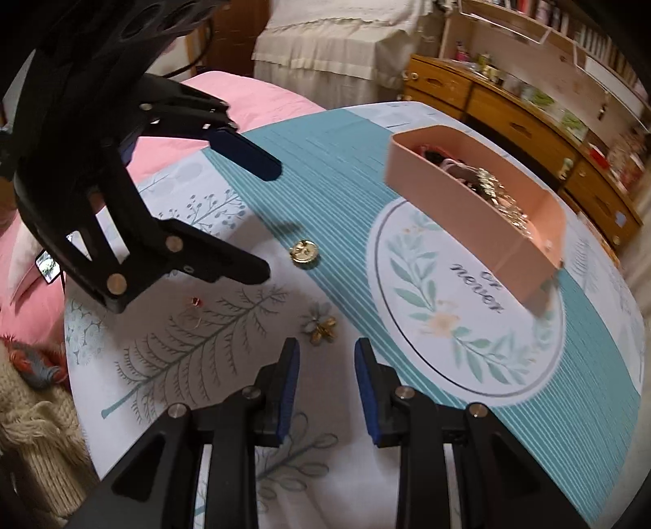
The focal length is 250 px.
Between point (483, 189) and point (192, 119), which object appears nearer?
point (192, 119)

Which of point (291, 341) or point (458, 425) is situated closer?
point (458, 425)

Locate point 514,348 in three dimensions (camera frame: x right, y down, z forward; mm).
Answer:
(136, 50, 138)

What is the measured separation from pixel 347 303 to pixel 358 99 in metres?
1.304

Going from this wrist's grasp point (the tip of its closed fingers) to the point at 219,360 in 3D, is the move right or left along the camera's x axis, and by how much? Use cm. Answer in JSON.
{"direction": "left", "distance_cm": 6.4}

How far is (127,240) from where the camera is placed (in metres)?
0.068

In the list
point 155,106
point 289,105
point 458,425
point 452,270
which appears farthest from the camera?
point 289,105

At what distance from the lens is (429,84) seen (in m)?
0.769

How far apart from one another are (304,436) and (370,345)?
2.39 inches

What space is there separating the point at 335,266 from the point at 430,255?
0.242 ft

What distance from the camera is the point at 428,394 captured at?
12.4cm

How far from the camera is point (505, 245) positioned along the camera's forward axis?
149 mm

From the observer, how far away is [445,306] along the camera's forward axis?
0.155 m

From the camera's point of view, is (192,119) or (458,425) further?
(192,119)

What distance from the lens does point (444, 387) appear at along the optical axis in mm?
126

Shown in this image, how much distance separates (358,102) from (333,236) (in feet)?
4.116

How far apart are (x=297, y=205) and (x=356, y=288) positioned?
0.089m

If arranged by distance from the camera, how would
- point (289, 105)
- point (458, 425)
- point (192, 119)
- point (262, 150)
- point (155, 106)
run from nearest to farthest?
point (458, 425), point (155, 106), point (192, 119), point (262, 150), point (289, 105)

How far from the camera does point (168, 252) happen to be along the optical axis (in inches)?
3.05

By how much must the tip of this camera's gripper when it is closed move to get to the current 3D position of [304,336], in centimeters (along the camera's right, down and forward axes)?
(-1.4, -0.4, 1.2)

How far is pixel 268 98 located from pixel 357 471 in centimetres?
95.3

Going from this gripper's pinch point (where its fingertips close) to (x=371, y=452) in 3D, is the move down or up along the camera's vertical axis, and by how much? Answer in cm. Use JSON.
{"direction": "down", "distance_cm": 5.5}

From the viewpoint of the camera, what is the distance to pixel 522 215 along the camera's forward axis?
0.212 m

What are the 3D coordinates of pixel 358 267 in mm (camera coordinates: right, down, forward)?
(22, -9, 169)

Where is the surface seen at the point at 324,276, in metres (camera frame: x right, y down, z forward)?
(-0.001, -0.002, 0.164)

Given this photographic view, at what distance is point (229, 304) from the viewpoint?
150mm

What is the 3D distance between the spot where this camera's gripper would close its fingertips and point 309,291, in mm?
43
